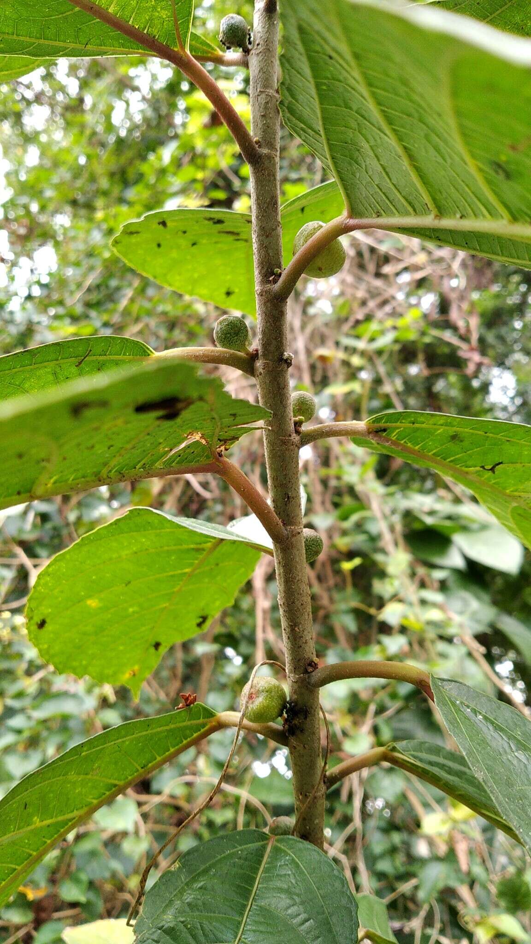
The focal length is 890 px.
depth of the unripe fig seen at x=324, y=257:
279 millimetres.
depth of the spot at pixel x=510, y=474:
300 millimetres.
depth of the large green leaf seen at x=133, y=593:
344 millimetres.
